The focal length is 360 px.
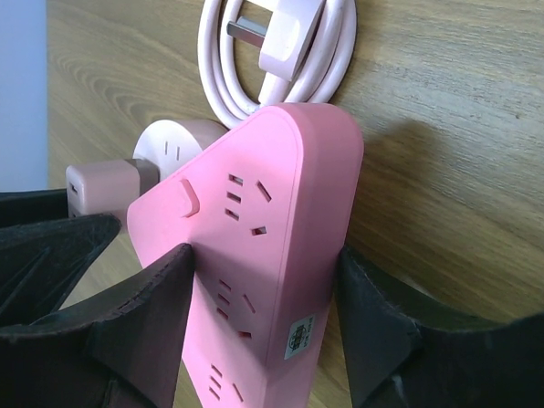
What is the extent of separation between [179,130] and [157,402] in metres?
0.139

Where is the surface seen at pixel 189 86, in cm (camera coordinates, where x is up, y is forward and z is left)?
(7.2, 22.2, 5.1)

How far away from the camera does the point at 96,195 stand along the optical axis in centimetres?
20.0

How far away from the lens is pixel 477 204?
0.411 feet

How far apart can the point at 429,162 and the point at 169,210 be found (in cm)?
10.9

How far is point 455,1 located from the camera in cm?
12.0

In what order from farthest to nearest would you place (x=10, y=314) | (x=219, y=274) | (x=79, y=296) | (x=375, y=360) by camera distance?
(x=79, y=296), (x=10, y=314), (x=219, y=274), (x=375, y=360)

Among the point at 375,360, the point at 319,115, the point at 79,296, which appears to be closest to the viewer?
the point at 375,360

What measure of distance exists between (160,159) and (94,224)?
2.05 inches

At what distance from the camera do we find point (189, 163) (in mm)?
140

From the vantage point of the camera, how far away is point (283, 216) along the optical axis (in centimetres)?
10.5

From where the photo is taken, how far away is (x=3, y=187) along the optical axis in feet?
1.685

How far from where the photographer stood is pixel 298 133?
0.319 feet

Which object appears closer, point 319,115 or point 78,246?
point 319,115

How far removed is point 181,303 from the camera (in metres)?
0.121

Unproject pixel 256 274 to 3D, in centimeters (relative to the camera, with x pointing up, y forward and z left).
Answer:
(-2.3, 11.9, 0.5)

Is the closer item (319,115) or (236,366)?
(319,115)

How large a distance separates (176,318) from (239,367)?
0.039 meters

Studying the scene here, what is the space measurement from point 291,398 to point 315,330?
0.031m

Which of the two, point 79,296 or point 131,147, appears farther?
point 79,296

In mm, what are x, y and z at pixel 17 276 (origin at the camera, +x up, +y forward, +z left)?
(-35, 177, 125)

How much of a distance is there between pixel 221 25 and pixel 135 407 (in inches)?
7.31

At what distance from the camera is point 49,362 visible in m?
0.054
